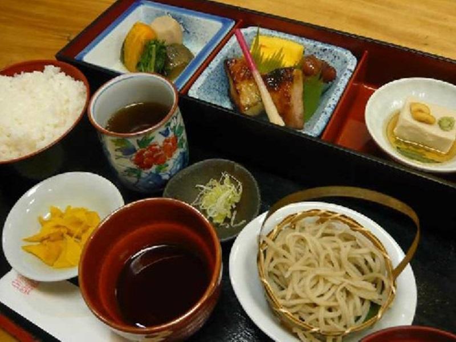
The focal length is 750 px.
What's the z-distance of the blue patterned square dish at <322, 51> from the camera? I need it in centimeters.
65.1 centimeters
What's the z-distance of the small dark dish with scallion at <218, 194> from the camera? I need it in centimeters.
56.5 centimeters
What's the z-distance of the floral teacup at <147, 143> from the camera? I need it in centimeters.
54.0 centimeters
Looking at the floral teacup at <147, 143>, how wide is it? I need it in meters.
0.063 meters
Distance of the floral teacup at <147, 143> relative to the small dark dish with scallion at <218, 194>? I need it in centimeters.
6.8 centimeters
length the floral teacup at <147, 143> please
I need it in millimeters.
90 millimeters
